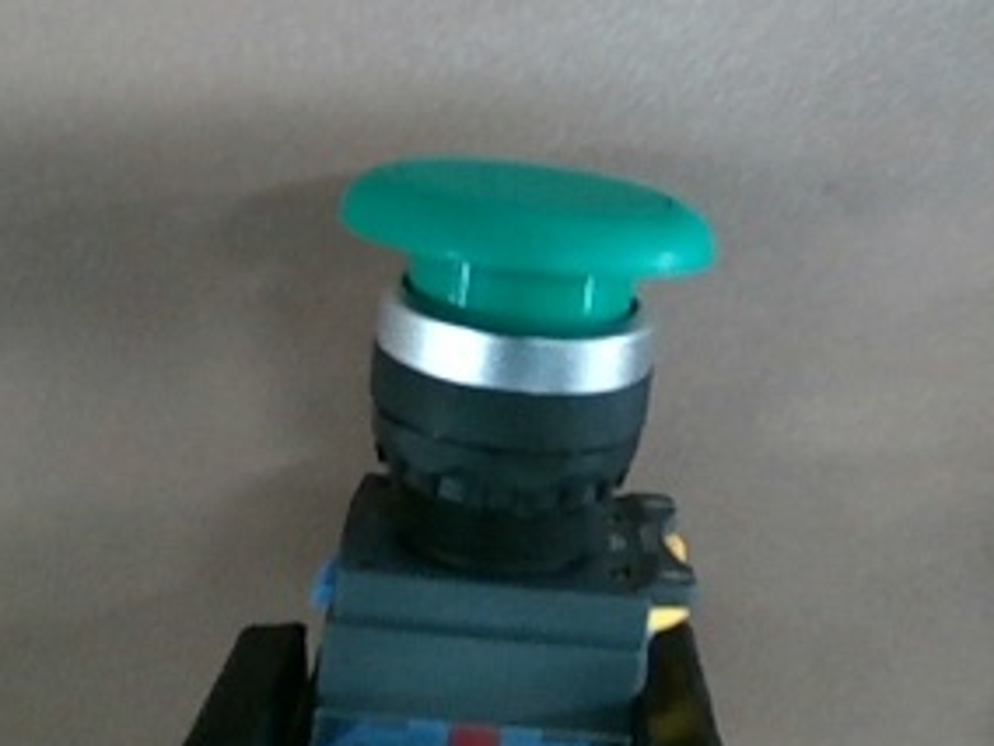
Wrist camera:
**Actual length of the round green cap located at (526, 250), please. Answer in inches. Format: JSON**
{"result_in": 1.4}

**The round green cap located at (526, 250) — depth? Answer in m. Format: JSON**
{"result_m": 0.128}

